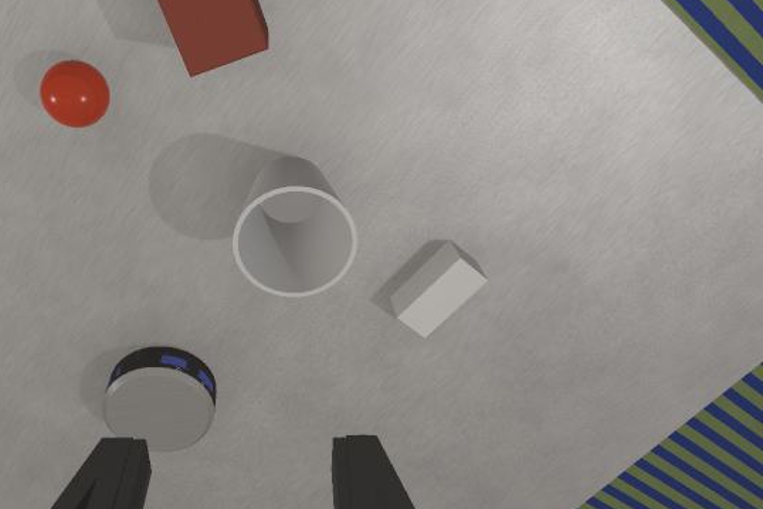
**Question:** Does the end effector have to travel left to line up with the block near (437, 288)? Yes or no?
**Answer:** No

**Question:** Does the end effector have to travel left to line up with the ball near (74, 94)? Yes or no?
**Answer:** Yes

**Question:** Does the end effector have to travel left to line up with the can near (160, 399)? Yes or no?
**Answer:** Yes

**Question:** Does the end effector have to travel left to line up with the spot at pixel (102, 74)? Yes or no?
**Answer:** Yes

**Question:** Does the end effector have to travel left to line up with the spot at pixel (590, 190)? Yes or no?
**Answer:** No

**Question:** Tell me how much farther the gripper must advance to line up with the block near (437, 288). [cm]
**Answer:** About 30.3 centimetres along the axis.

